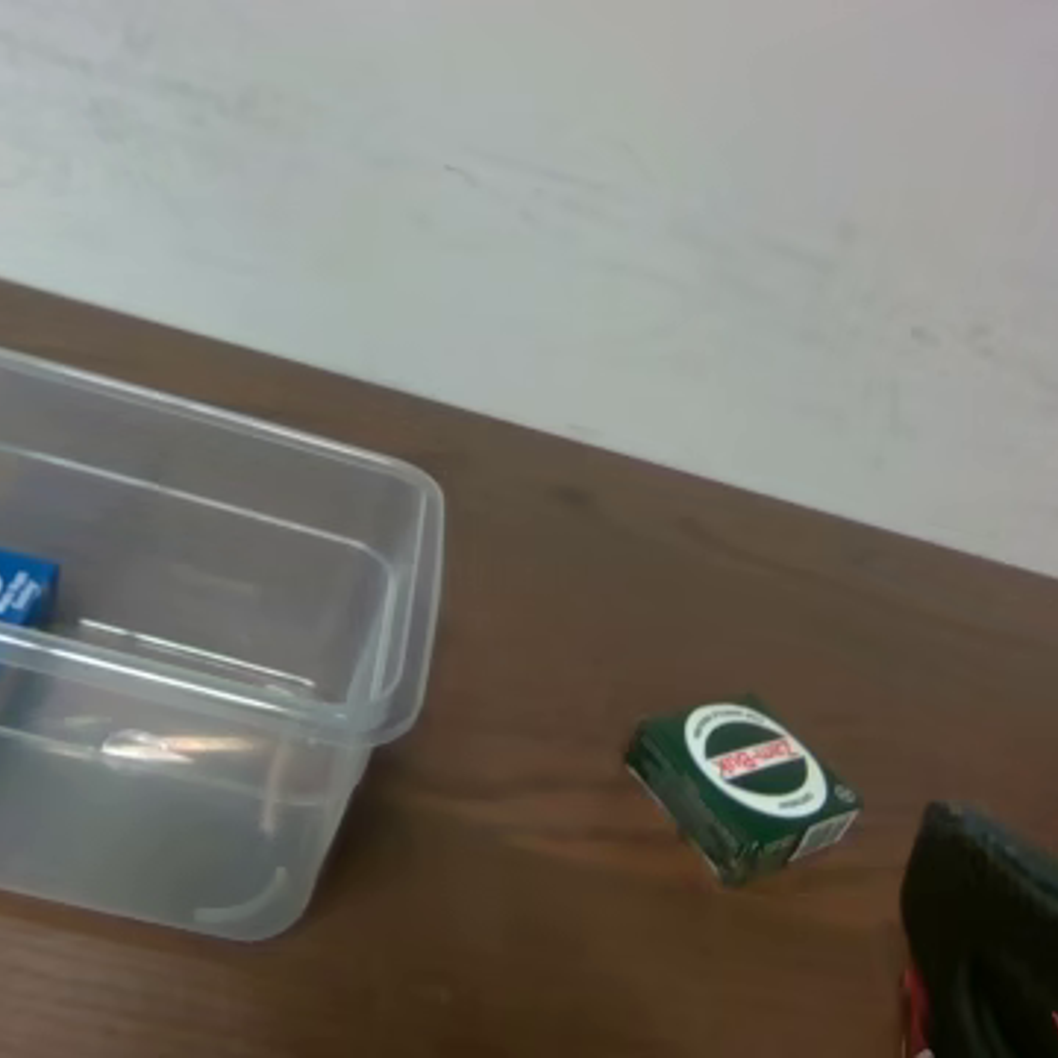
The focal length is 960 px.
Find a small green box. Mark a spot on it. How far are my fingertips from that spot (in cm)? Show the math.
Where the fingertips would meet: pixel (430, 874), depth ≈ 9.5 cm
Small green box: pixel (756, 803), depth ≈ 33.8 cm
Ahead = object depth − fingertip depth = 33.8 − 9.5 = 24.3 cm
Right of the fingertips ≈ 11.6 cm
Down from the fingertips ≈ 6.5 cm
Straight-line distance = √(ahead² + right² + down²) = √(24.3² + 11.6² + 6.5²) = 27.7 cm
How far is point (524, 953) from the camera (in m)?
0.289
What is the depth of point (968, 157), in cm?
52.5
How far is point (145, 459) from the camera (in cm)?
31.8
